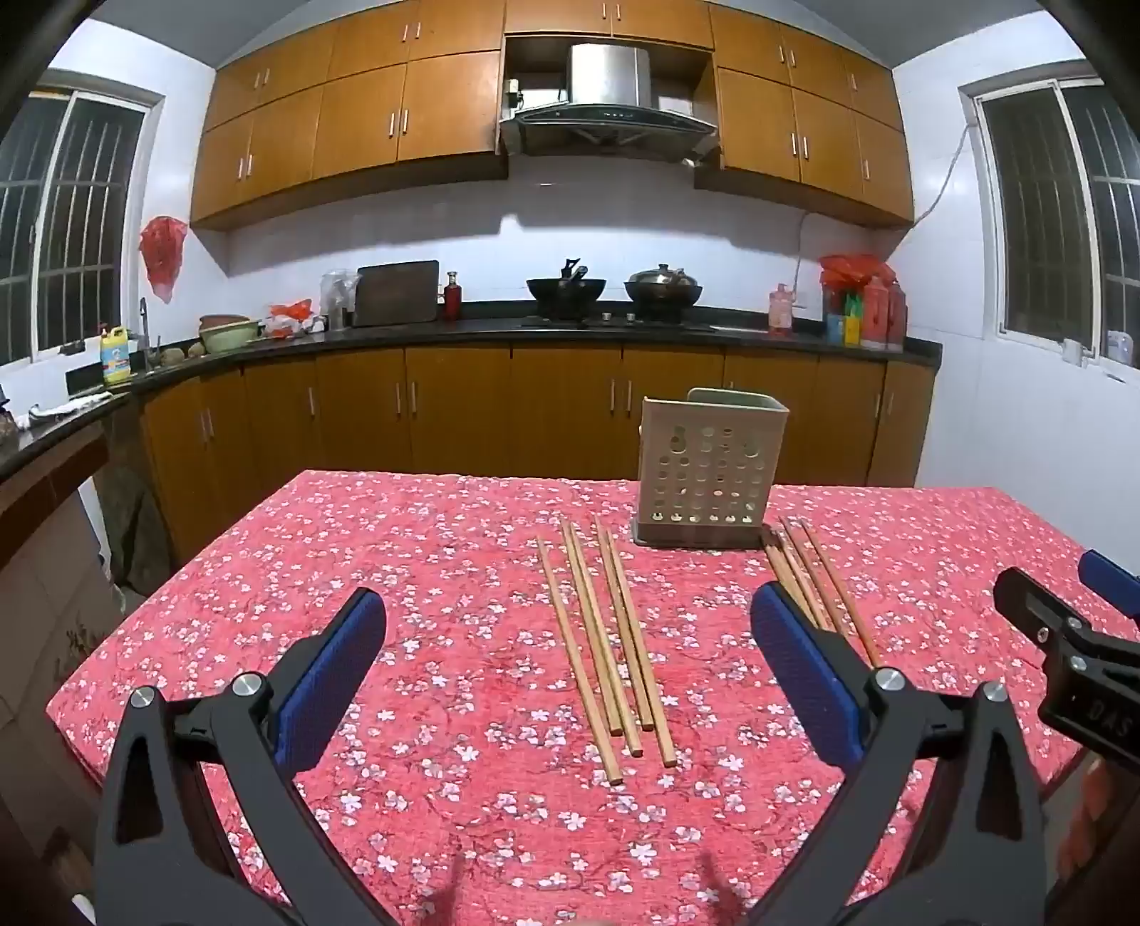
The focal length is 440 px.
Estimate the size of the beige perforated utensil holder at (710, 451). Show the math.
True size ≈ 15.6 cm
Edges: (703, 548), (717, 390)
Size in pixels = √((717 − 703)² + (548 − 390)²) = 159 px
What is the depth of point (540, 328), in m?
1.486
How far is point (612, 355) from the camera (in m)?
1.462
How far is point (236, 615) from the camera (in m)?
0.268
